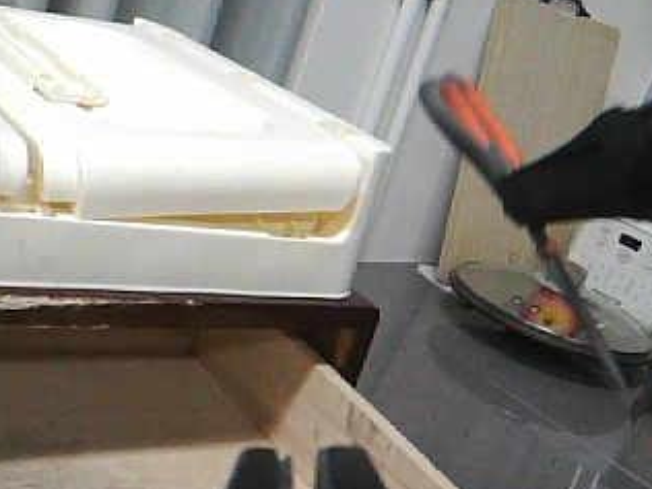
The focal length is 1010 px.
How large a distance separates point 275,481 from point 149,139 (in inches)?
11.87

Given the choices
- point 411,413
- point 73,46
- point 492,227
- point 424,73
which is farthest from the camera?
point 492,227

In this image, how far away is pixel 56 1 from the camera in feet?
2.846

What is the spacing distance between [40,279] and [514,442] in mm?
595

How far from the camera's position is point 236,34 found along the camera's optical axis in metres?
1.003

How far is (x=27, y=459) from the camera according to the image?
402mm

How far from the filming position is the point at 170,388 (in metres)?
0.496

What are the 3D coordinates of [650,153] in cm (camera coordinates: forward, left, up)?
(46.8, -14.8, 4.1)

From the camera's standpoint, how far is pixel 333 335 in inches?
18.44

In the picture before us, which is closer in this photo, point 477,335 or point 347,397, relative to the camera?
point 347,397

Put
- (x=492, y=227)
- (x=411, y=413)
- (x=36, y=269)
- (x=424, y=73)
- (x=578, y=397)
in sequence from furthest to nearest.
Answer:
(x=492, y=227) → (x=424, y=73) → (x=578, y=397) → (x=411, y=413) → (x=36, y=269)

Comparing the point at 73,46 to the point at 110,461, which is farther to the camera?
the point at 73,46

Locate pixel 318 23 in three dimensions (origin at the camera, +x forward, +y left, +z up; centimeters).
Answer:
(103.1, 0.7, 22.5)

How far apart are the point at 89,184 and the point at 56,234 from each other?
2.2cm

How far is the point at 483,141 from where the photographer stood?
1.716ft

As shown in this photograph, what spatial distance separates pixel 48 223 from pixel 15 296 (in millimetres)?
27

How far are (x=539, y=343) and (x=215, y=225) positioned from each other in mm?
750

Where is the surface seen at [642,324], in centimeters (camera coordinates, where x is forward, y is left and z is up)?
(118.7, -36.6, -9.3)

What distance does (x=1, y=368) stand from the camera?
460mm

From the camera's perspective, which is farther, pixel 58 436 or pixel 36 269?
pixel 58 436

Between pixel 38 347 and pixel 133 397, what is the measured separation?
0.171ft

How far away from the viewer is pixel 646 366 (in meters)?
1.120

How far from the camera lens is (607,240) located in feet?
4.011
